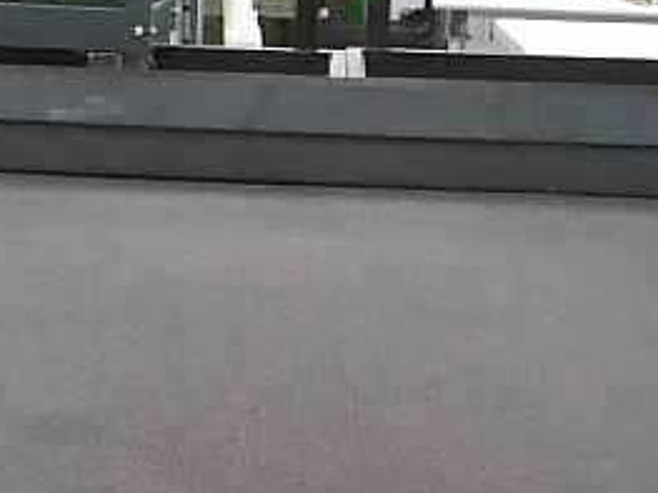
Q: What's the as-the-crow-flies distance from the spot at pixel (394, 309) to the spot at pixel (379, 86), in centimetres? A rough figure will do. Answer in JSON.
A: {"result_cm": 31}
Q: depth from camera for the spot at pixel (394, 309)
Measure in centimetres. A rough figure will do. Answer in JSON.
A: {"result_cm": 70}
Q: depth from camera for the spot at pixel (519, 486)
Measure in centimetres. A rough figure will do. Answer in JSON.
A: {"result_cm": 50}
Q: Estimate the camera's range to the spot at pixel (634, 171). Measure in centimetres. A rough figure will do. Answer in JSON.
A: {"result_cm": 95}
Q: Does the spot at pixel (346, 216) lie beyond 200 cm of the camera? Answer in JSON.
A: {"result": false}
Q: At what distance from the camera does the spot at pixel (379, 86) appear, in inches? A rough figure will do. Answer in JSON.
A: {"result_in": 38}
